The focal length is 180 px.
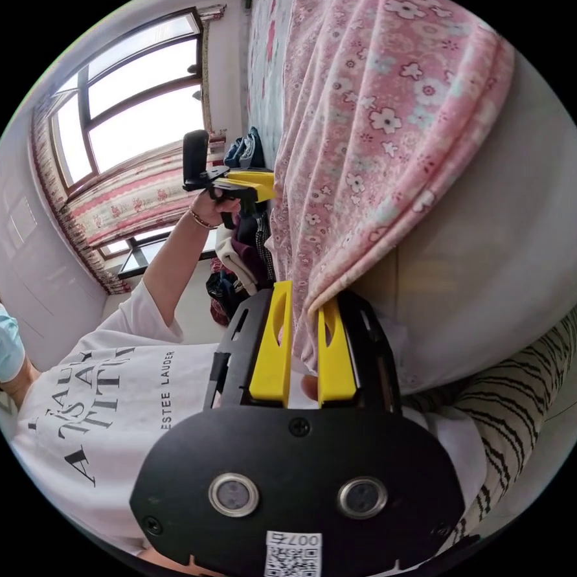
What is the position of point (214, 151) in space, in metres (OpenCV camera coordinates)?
(-0.690, -1.264, 1.322)

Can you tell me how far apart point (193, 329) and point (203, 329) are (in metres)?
0.126

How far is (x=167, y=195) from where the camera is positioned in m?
1.553

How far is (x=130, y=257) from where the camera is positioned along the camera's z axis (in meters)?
1.897

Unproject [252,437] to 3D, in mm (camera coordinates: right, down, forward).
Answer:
(-11, 43, 42)

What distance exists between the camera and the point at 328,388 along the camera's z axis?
61 mm

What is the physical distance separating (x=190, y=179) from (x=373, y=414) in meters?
0.364

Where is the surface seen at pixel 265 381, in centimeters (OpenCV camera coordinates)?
(-0.9, 3.5, 6.4)

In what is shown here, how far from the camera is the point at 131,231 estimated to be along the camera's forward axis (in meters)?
1.656

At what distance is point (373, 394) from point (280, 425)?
0.117 feet

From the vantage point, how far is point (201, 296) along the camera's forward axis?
6.926ft

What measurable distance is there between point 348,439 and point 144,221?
97.47 inches

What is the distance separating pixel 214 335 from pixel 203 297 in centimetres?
51.3

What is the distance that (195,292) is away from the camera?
2136 mm

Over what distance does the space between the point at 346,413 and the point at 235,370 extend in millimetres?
45

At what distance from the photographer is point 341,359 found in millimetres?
70

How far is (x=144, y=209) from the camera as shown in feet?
5.150

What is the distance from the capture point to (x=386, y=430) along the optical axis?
40mm
